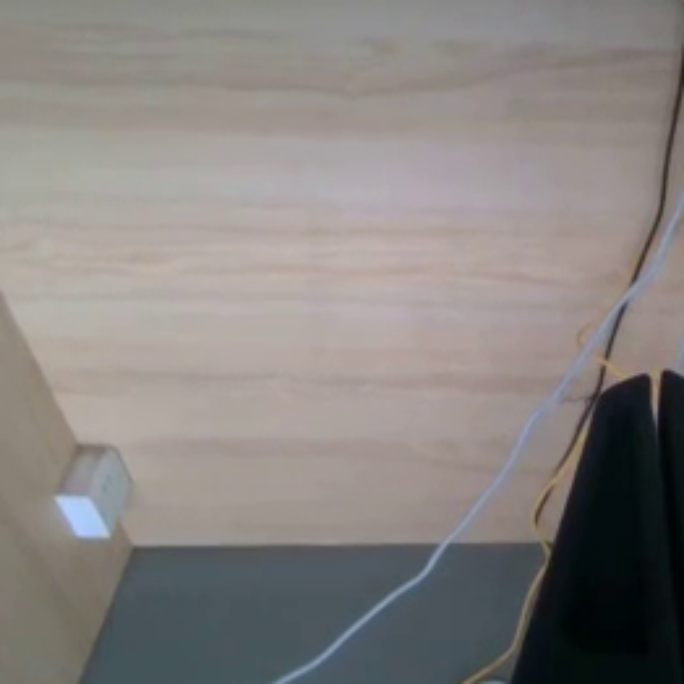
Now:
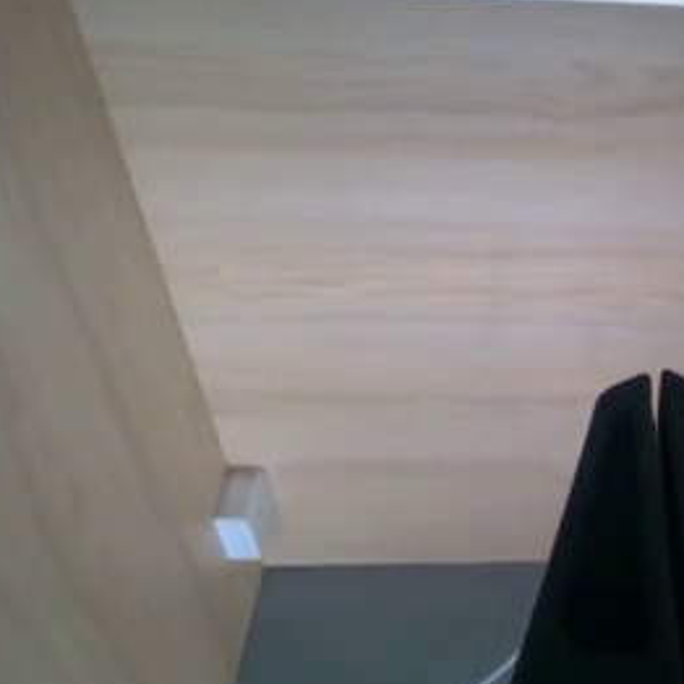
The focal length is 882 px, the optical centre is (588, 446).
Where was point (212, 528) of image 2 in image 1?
[54, 506]
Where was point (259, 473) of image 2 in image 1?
[109, 452]
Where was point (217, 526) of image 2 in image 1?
[60, 504]
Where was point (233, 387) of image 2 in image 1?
[70, 365]
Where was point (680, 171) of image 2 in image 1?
[480, 148]
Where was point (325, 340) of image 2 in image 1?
[153, 318]
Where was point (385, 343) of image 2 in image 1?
[214, 321]
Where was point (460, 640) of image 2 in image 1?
[319, 622]
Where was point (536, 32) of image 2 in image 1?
[309, 6]
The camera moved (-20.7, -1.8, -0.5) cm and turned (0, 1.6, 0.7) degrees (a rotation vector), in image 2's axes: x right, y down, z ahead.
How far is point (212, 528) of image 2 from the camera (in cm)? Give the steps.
Same point in image 1: (54, 506)
Lens distortion: small
With the camera's turn undone = (54, 506) rotated by (0, -1.6, -0.7) degrees = (21, 514)
Parallax in x = 21 - 212 = -191 px
Pixels from centre = 21 - 588 = -567 px
Depth = (focal length × move right - pixels from centre × move ahead) / parallax = (882 × (-20.7) - (-567) × (-0.5)) / (-191) = (-18257.4 - 283.5) / (-191) = -18540.9 / (-191) = 97.1 cm
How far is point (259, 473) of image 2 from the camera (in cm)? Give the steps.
Same point in image 1: (109, 452)
Lens distortion: small
With the camera's turn undone = (109, 452) rotated by (0, -1.6, -0.7) degrees = (77, 458)
Parallax in x = 77 - 259 = -182 px
Pixels from centre = 77 - 588 = -511 px
Depth = (focal length × move right - pixels from centre × move ahead) / parallax = (882 × (-20.7) - (-511) × (-0.5)) / (-182) = (-18257.4 - 255.5) / (-182) = -18512.9 / (-182) = 101.7 cm
